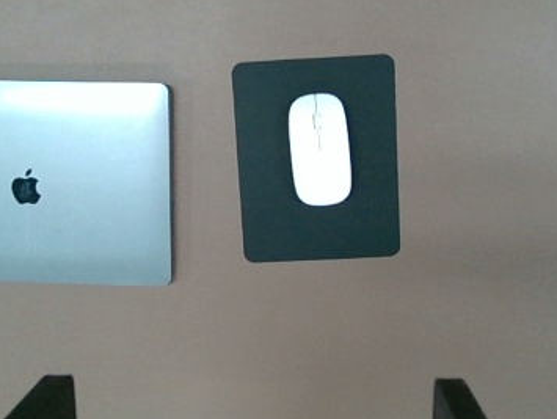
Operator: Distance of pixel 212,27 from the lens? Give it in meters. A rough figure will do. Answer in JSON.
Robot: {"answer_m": 0.61}
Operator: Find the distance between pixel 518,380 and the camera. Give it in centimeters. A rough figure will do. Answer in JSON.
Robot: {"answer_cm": 67}
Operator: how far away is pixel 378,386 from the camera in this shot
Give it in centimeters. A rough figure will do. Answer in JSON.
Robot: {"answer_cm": 67}
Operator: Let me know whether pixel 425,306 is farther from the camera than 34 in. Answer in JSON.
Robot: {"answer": false}
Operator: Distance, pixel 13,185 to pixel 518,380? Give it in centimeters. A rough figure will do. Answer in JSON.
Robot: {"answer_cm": 58}
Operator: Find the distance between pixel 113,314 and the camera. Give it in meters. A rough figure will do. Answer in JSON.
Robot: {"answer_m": 0.67}
